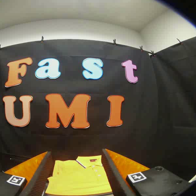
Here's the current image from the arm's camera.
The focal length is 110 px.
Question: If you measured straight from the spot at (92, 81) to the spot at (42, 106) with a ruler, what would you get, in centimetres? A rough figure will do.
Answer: From the spot at (92, 81) to the spot at (42, 106) it is 50 centimeters.

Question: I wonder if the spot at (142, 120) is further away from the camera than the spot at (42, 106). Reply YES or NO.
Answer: YES

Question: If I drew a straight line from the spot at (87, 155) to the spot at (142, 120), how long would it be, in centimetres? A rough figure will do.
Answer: distance from the spot at (87, 155) to the spot at (142, 120) is roughly 67 centimeters

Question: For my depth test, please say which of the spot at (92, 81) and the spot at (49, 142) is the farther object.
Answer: From the camera's viewpoint, the farther of the spot at (92, 81) and the spot at (49, 142) is the spot at (92, 81).

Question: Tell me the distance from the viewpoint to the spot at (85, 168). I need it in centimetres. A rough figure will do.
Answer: The estimated depth of the spot at (85, 168) from the camera is 42 centimeters.

